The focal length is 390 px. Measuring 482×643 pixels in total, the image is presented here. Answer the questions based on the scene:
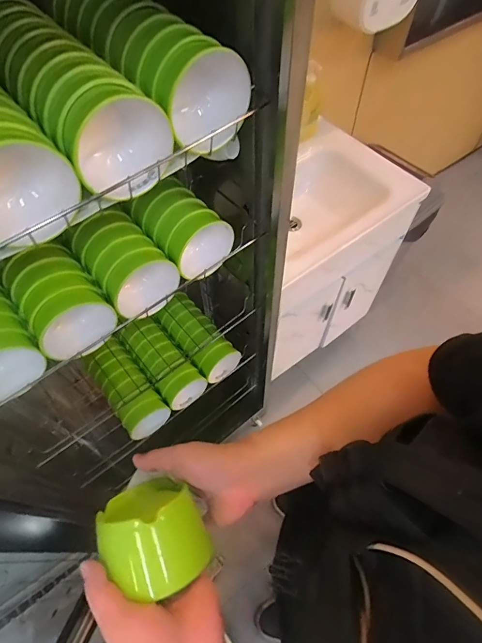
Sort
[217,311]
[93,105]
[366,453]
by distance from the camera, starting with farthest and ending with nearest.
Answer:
[217,311] → [93,105] → [366,453]

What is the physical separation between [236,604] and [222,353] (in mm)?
892

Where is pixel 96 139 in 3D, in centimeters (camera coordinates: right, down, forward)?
(-15.9, -19.9, 42.4)

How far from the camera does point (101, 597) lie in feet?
1.085

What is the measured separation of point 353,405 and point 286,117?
13.46 inches

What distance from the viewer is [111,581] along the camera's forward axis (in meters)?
0.344

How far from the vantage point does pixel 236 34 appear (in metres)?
0.467

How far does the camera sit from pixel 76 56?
40.6cm

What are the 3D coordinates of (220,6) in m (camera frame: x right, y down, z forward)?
(-0.025, -0.388, 0.477)

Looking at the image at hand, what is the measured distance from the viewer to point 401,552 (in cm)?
25.7

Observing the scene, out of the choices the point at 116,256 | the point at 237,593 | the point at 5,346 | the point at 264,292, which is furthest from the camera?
the point at 237,593

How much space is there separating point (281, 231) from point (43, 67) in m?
0.372

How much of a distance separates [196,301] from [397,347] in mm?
972

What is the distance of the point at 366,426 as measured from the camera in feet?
1.321

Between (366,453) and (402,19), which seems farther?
(402,19)

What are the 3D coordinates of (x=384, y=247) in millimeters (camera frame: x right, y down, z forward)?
(469, -243, 1265)

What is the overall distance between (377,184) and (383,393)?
97.4 cm

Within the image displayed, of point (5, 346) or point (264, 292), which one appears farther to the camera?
point (264, 292)

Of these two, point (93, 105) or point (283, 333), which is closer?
point (93, 105)

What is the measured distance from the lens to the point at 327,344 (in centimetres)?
160.7

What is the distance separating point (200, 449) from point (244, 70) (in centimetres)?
41.9

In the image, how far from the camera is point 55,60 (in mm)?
408

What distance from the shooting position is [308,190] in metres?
1.286
